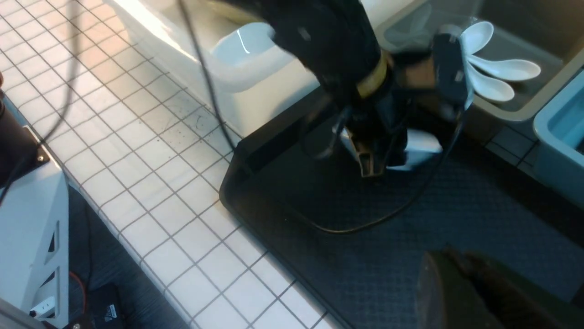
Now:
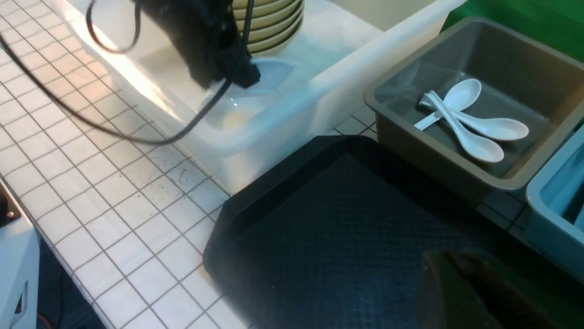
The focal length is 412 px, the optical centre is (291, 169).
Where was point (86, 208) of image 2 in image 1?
[109, 152]
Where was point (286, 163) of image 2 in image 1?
[298, 106]
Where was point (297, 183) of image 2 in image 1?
[308, 125]
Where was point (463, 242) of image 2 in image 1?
[471, 177]
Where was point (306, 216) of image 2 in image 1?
[317, 156]
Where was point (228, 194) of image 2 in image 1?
[241, 137]
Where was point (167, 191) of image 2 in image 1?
[184, 135]
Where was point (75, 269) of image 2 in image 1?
[101, 206]
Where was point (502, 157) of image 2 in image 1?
[512, 96]
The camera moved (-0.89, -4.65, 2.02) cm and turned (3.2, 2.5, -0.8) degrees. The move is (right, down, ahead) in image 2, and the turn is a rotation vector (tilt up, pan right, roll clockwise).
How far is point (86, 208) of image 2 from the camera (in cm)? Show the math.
Same point in image 1: (109, 152)
Lens distortion: small
Corrected for the turn = (109, 152) rotated by (-3.2, -2.5, 0.8) degrees = (87, 172)
Shift in y = 172 - 208 = -36 px
Pixels from centre = 172 - 169 = 3 px
Depth = (focal length * move down - pixels from centre * move ahead) / shift = (412 * (-4.65) - 3 * 2.02) / (-36) = (-1915.8 - 6.06) / (-36) = -1921.86 / (-36) = 53.4 cm
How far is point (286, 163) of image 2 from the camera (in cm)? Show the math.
Same point in image 1: (298, 106)
Lens distortion: small
Corrected for the turn = (298, 106) rotated by (-3.2, -2.5, 0.8) degrees = (281, 129)
Shift in y = 129 - 163 = -34 px
Pixels from centre = 129 - 169 = -40 px
Depth = (focal length * move down - pixels from centre * move ahead) / shift = (412 * (-4.65) - (-40) * 2.02) / (-34) = (-1915.8 - (-80.8)) / (-34) = -1835 / (-34) = 54.0 cm
